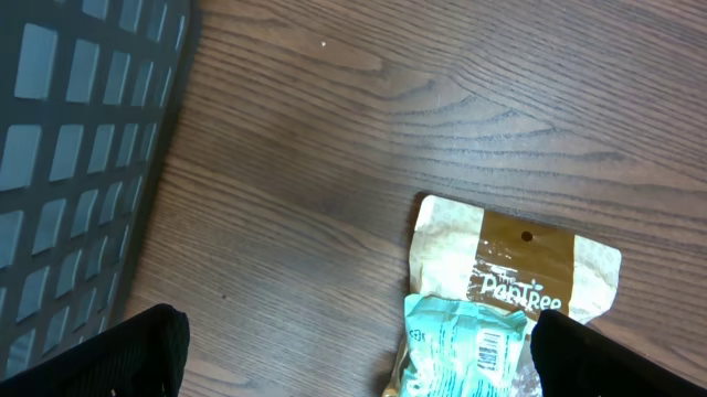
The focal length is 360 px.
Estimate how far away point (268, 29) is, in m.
0.26
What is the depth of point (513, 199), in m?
0.27
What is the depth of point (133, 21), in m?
0.18
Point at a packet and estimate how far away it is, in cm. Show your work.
Location: (492, 259)
Edge pixels: (411, 246), (612, 300)
Span in pixels = √((612 − 411)² + (300 − 246)²) = 208 px
Physical span ≈ 14.8 cm
Distance from the camera = focal length × physical span ÷ span in pixels = 360 × 14.8 ÷ 208 = 25.6 cm
